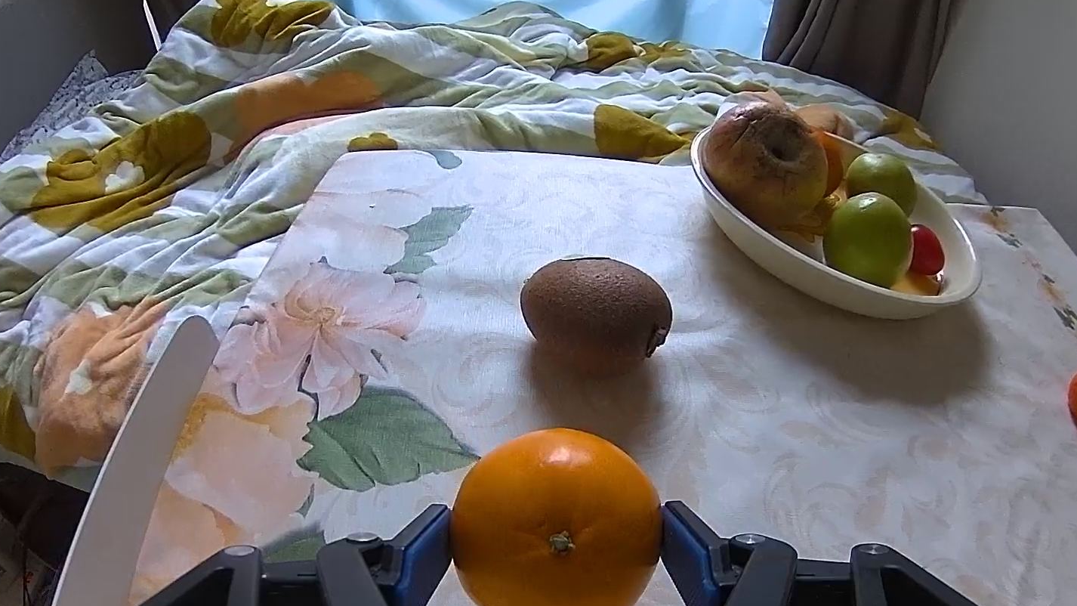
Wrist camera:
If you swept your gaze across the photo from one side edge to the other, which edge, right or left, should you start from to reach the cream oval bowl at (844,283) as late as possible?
left

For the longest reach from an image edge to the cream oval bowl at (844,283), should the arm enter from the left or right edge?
left

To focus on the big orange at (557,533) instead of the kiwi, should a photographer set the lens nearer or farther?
nearer

